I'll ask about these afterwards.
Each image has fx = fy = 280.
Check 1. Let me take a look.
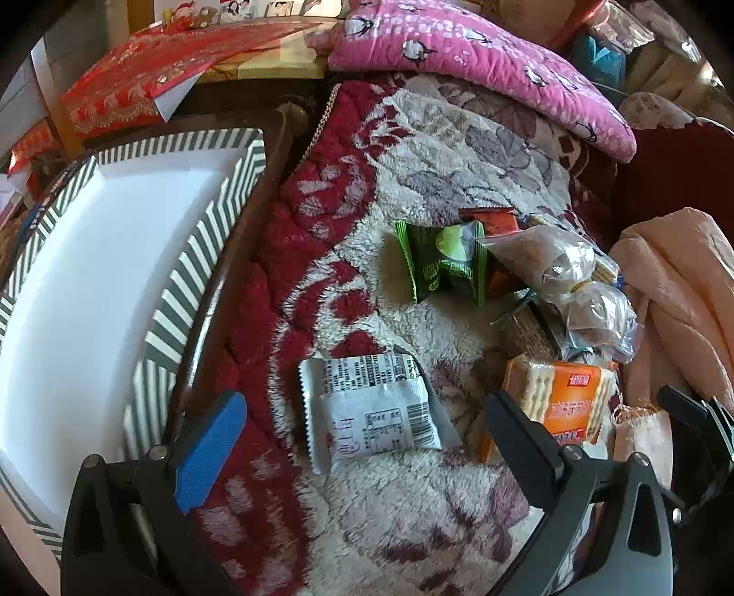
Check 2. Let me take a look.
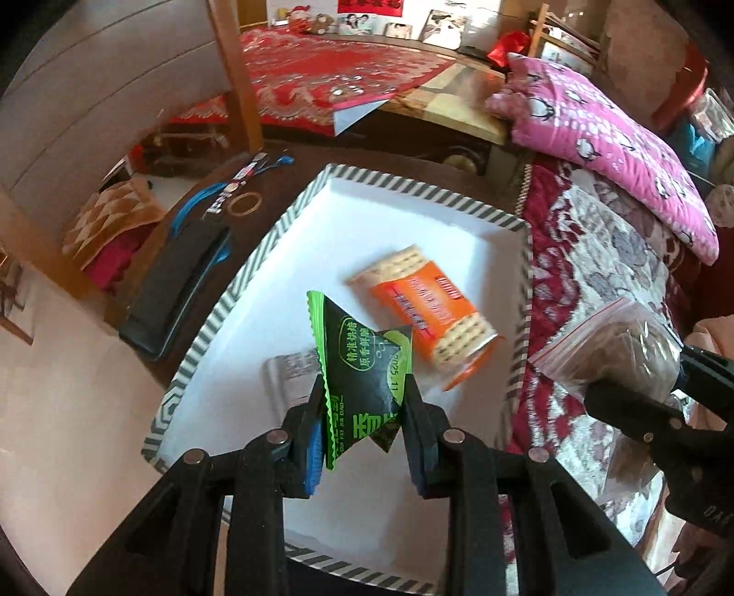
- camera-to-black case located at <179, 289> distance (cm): 23.1
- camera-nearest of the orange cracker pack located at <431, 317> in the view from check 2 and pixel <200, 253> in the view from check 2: orange cracker pack located at <431, 317> in the view from check 2
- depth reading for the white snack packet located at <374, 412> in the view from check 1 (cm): 14.2
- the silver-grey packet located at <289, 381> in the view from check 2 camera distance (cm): 20.1
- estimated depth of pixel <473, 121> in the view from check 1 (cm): 30.4
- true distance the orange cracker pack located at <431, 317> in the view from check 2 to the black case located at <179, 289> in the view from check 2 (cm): 23.3
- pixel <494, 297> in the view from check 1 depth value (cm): 19.1
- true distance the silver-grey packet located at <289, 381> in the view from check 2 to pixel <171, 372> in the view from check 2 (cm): 11.5
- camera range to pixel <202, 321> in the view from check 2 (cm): 22.7
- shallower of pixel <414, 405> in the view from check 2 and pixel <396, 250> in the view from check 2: pixel <414, 405> in the view from check 2
